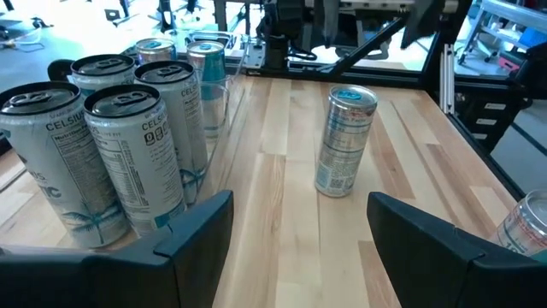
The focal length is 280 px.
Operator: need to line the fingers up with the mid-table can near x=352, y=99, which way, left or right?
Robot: right
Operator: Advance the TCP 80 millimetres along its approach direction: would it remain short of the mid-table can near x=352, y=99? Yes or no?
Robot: yes
